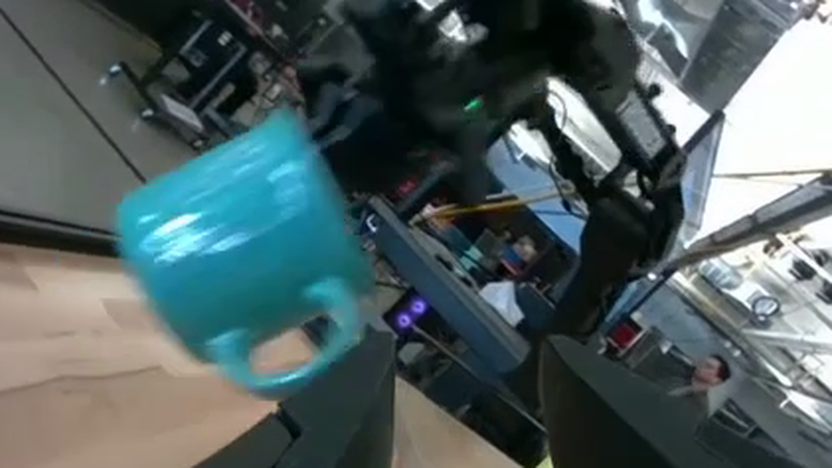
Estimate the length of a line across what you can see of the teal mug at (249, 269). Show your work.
True size ~ 8.5 cm
Endpoints: (165, 317), (344, 217)
Apparent size = sqrt((344 - 165)**2 + (317 - 217)**2) = 205 px
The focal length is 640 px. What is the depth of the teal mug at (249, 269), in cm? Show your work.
Depth = focal length * true size / apparent size = 640 * 8.5 / 205 = 26.5 cm
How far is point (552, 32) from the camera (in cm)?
40.8
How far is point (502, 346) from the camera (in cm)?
113.2
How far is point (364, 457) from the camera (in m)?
0.075
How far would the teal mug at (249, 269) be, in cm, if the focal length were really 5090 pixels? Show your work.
Depth = focal length * true size / apparent size = 5090 * 8.5 / 205 = 211.0 cm
